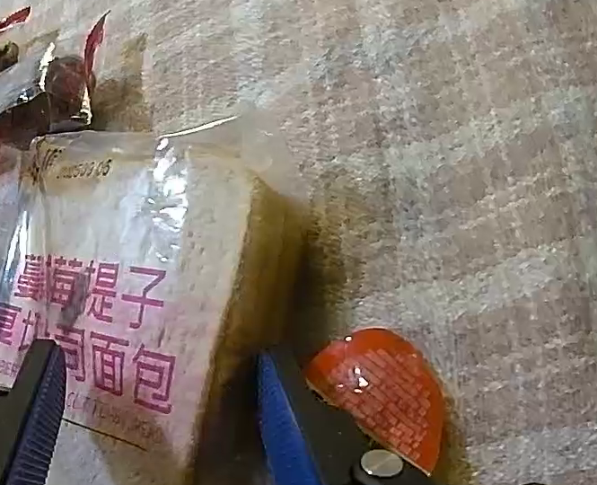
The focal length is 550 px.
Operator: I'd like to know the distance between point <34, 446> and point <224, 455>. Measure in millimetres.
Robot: 44 mm
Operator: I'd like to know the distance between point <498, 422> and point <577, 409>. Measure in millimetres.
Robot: 19 mm
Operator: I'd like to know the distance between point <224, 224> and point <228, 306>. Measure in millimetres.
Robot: 18 mm
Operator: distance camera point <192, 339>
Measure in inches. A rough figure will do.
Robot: 4 in
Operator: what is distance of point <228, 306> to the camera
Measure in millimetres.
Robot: 113 mm
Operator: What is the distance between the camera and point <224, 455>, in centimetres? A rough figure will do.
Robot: 11 cm
